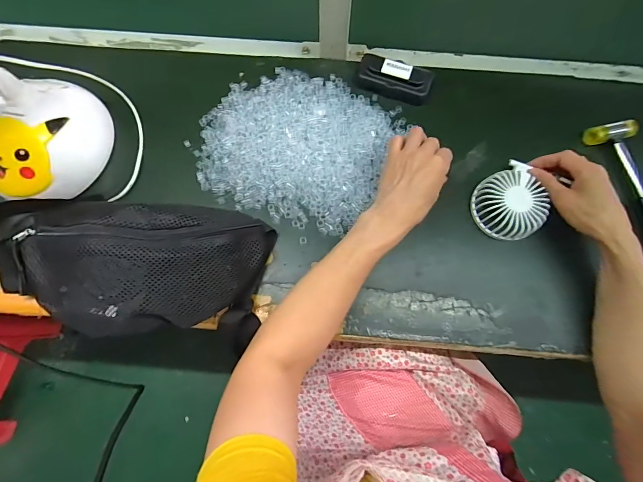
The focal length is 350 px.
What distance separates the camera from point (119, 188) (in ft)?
1.494

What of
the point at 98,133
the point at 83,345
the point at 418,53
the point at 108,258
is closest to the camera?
the point at 108,258

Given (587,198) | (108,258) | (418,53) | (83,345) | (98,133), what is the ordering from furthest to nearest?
(83,345) > (418,53) > (98,133) > (587,198) > (108,258)

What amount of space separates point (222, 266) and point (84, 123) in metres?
0.268

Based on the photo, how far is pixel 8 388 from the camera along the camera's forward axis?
0.992m

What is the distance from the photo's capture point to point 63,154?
429mm

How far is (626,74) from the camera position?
52.1 cm

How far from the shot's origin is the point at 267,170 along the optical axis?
45.8 cm

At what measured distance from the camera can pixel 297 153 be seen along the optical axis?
1.491 feet

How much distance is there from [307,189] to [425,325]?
22.4 centimetres

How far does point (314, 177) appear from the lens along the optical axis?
1.476ft

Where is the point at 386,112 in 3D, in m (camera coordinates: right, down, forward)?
(0.092, -0.183, 0.492)

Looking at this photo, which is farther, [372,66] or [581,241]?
[372,66]

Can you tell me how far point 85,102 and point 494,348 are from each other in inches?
23.69

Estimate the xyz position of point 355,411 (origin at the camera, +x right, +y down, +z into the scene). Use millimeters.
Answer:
(44, 224, 457)

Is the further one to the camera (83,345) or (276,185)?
(83,345)

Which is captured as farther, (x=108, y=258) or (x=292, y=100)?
(x=292, y=100)

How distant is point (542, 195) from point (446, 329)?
0.206m

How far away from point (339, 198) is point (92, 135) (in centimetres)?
33.1

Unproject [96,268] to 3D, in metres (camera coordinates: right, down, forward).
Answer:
(-0.240, 0.029, 0.369)

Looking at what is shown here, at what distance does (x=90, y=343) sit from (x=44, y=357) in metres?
0.122

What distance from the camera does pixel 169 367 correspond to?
1116 millimetres

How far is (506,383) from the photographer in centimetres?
108.0
